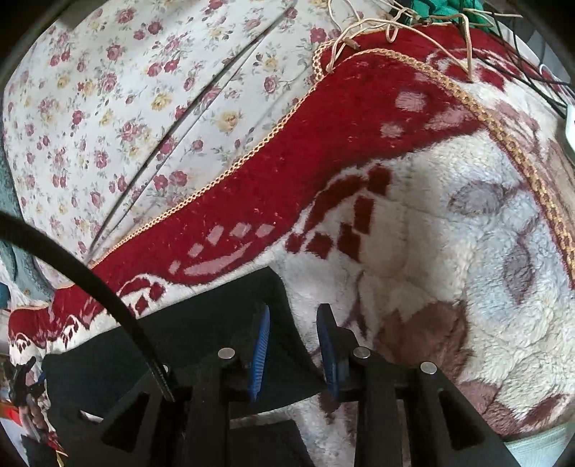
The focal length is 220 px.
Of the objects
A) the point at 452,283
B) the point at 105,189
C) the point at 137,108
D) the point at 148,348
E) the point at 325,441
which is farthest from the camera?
the point at 105,189

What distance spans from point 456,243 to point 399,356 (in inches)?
3.43

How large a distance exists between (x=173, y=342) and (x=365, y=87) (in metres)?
0.279

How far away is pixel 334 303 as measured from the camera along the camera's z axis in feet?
0.566

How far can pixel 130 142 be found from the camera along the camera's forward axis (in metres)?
0.201

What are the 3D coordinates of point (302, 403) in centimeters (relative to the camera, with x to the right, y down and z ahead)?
(1.0, 11.1, 13.9)

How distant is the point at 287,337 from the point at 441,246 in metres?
0.126

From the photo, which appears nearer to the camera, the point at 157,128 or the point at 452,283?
the point at 452,283

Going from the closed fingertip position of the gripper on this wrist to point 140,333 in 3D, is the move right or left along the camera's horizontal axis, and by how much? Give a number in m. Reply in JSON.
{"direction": "left", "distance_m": 0.044}

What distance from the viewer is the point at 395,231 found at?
0.130 m

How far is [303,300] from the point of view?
0.179 metres

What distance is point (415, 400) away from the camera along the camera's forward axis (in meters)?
0.055

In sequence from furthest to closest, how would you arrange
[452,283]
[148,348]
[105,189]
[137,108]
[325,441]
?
[105,189] → [137,108] → [325,441] → [452,283] → [148,348]

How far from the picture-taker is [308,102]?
0.594 ft

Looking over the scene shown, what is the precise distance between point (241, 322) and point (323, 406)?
0.313ft

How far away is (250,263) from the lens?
20.3 cm

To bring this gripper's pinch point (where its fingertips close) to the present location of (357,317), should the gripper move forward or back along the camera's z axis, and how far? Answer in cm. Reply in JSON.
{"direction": "forward", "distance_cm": 3.4}

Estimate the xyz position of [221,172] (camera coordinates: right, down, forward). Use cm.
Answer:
(-8.7, -10.5, 25.9)

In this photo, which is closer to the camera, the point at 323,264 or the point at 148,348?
the point at 148,348

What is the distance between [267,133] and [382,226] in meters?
0.175

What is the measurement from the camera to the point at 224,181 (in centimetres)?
25.7

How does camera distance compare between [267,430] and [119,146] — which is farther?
[119,146]

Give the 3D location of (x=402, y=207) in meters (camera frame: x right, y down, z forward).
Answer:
(0.070, -0.030, 0.123)

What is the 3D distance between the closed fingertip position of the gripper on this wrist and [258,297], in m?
0.059

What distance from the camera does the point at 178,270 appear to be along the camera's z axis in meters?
0.224

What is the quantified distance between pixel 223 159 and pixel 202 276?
14.2cm

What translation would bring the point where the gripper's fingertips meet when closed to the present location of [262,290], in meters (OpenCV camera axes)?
(-0.024, -0.006, 0.056)
